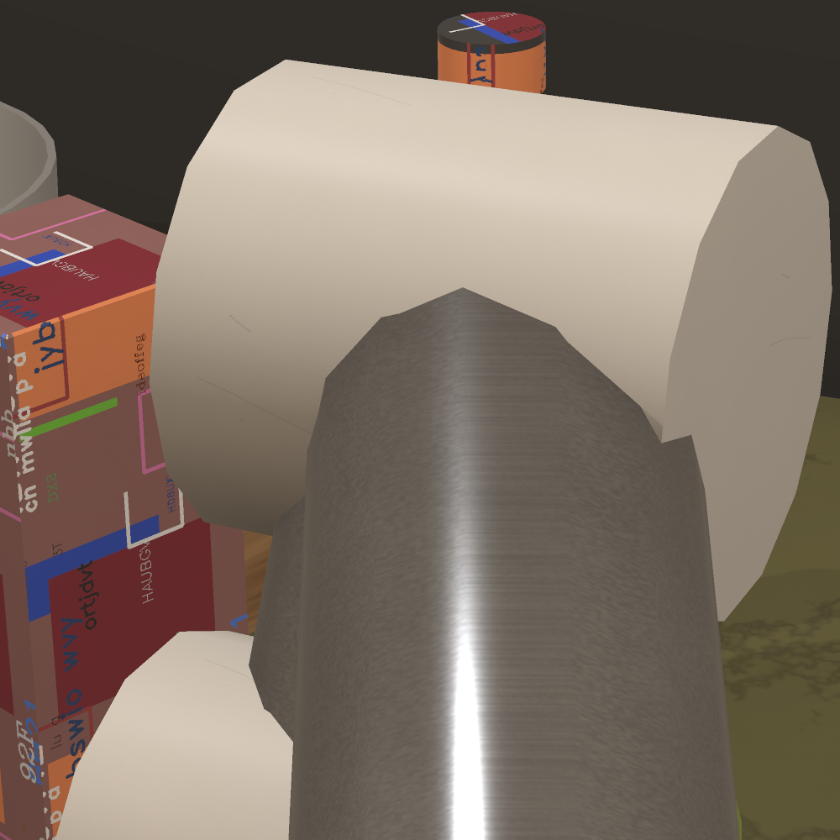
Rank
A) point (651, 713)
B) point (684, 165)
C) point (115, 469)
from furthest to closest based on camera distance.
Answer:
point (115, 469), point (684, 165), point (651, 713)

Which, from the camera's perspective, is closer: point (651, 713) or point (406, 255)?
point (651, 713)

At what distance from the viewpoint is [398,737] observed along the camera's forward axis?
0.42m

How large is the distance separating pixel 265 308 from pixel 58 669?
12.72 inches

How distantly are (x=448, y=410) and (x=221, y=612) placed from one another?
38.2 centimetres

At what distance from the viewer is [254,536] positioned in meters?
1.01

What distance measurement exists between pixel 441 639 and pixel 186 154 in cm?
84.5

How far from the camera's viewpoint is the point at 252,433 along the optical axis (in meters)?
0.51

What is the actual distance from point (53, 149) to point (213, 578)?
32.1 cm

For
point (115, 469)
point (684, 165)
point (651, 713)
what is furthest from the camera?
point (115, 469)

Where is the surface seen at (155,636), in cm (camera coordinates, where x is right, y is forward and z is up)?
(-7.1, 82.3, -5.8)

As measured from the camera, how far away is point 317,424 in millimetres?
494

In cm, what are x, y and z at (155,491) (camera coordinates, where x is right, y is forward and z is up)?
(-6.9, 80.7, -1.9)

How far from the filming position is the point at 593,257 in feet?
1.57

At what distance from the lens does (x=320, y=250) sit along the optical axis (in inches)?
19.50

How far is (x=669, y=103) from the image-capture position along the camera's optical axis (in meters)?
1.16

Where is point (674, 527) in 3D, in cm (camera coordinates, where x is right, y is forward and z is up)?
(3.8, 45.9, -1.6)

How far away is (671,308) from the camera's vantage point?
47.1 centimetres

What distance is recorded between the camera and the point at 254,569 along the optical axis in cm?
101.0

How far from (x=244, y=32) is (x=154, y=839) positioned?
2.477ft

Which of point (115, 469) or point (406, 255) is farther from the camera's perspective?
point (115, 469)

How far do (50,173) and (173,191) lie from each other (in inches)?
7.02

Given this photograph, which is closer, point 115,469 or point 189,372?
point 189,372
